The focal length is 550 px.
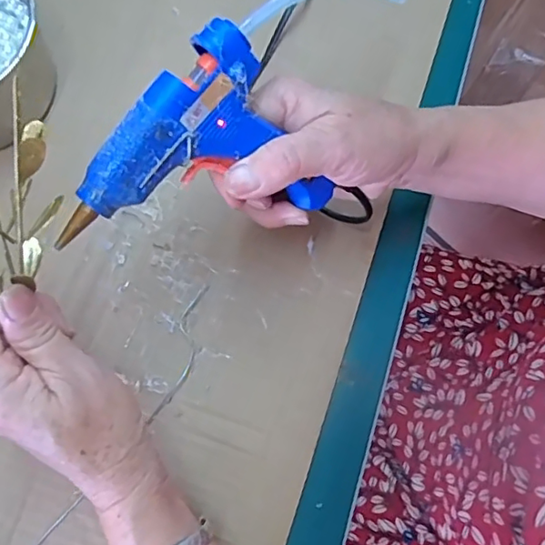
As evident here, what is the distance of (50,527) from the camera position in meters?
0.313

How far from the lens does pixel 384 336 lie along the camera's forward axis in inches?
14.30

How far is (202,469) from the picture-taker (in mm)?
327

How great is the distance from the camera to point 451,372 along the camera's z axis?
479 millimetres

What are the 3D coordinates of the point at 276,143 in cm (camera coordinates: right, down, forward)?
(0.1, -6.1, 26.5)

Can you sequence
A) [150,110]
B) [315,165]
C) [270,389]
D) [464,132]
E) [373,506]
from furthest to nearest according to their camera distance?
1. [373,506]
2. [270,389]
3. [464,132]
4. [315,165]
5. [150,110]

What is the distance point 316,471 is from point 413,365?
0.188 metres

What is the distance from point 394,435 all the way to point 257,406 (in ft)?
0.678

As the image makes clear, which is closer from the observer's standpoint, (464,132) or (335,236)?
(464,132)

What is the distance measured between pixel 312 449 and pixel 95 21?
0.348m

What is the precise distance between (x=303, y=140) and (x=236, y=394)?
161 mm

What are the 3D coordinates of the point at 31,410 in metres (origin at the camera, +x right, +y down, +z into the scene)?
(-0.107, 0.061, 0.239)

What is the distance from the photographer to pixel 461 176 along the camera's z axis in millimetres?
332

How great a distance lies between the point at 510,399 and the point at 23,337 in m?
0.318

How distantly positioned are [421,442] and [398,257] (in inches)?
7.44

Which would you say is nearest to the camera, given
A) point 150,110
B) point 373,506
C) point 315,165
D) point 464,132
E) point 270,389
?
point 150,110

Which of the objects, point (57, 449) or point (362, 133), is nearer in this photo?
point (57, 449)

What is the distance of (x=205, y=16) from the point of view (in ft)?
1.397

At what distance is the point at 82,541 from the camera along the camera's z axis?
31.2 cm

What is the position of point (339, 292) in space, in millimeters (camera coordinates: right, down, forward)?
(43, 13, 358)

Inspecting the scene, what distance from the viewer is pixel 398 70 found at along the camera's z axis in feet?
1.465

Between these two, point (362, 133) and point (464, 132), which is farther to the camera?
point (464, 132)

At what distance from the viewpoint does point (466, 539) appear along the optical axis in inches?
16.07
